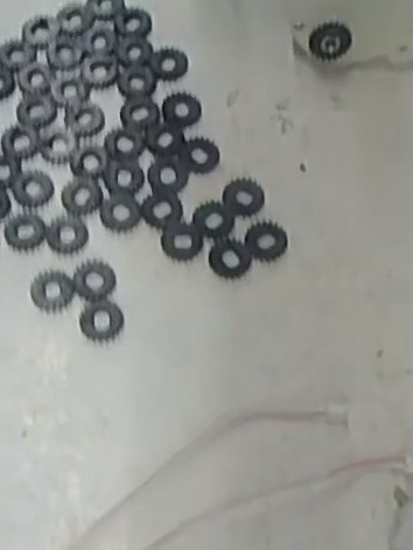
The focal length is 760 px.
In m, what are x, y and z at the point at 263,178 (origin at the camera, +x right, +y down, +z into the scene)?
(0.015, -0.025, 0.202)

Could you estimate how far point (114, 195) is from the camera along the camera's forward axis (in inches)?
7.80

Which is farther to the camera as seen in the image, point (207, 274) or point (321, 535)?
point (207, 274)

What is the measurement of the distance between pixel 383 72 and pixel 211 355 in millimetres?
94

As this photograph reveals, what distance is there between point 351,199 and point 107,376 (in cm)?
7.8

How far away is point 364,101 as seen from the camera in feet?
0.698

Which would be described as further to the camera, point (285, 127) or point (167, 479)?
point (285, 127)

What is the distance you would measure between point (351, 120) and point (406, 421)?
0.082 metres

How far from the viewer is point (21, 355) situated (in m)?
0.182

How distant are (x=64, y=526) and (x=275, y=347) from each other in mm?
65

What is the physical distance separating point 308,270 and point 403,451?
4.9cm

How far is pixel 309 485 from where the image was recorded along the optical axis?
0.569 ft

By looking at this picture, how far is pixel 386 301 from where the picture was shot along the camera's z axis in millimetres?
192

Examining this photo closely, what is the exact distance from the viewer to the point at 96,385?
180 millimetres

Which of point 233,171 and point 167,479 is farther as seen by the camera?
point 233,171

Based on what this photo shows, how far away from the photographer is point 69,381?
180 millimetres

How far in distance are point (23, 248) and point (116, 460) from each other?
5.9 cm

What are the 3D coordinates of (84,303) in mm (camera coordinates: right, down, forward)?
(-30, 7, 187)

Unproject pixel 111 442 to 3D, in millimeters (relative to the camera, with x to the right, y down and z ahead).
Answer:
(-22, 39, 175)

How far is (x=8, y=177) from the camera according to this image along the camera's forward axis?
0.199 metres

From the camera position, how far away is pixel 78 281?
0.189m
